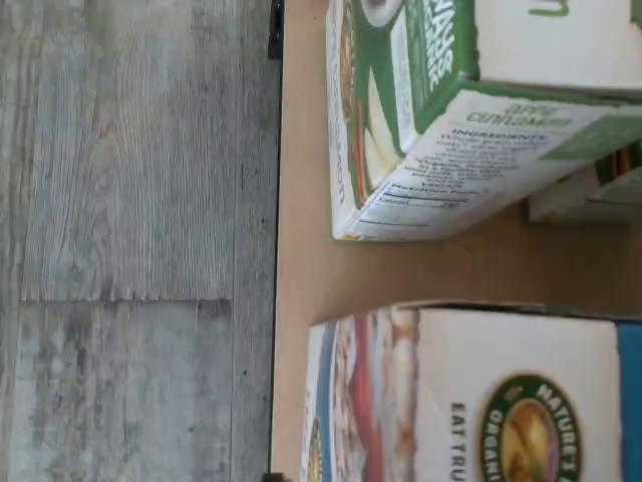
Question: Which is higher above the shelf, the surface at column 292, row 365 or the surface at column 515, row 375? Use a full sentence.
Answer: Of the surface at column 292, row 365 and the surface at column 515, row 375, the surface at column 515, row 375 is higher.

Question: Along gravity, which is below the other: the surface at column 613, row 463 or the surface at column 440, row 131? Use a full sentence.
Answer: Of the surface at column 613, row 463 and the surface at column 440, row 131, the surface at column 440, row 131 is lower.

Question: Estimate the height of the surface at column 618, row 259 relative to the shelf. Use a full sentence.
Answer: Relative to the shelf, the height of the surface at column 618, row 259 is 0 millimetres.

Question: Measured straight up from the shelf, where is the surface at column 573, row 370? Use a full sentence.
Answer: Relative to the shelf, the height of the surface at column 573, row 370 is 202 millimetres.

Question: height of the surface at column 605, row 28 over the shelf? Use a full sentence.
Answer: Relative to the shelf, the height of the surface at column 605, row 28 is 201 millimetres.

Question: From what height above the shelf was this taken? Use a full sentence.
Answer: The lens's height over the shelf is 323 millimetres.

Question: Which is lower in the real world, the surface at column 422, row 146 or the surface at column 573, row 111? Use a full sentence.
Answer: Of the surface at column 422, row 146 and the surface at column 573, row 111, the surface at column 422, row 146 is lower.

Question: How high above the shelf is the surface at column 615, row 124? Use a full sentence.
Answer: The surface at column 615, row 124 is 184 millimetres above the shelf.

